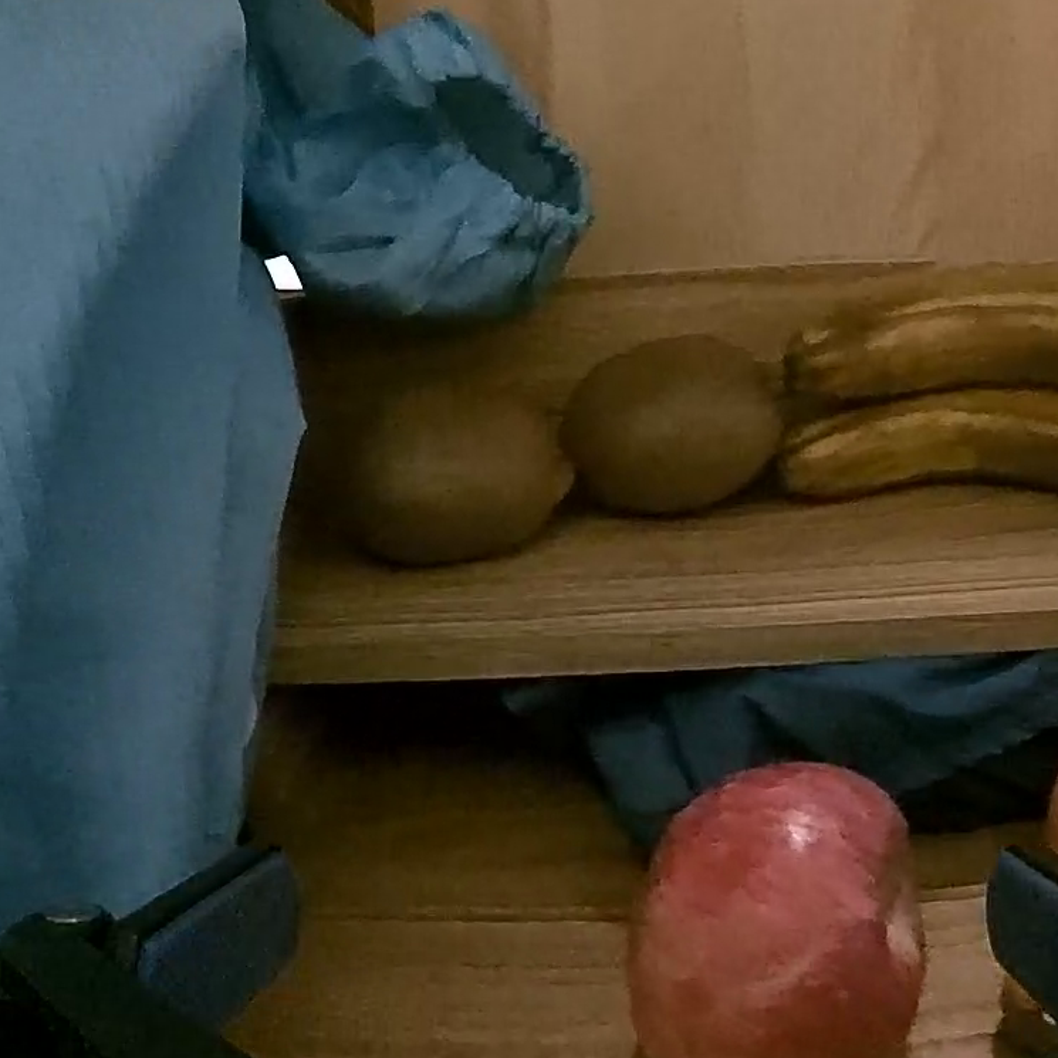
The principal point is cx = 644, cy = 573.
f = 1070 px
pos of the small brown kiwi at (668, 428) relative to cam, x right, y down, z forward, in millimetres

[7, -46, 291]

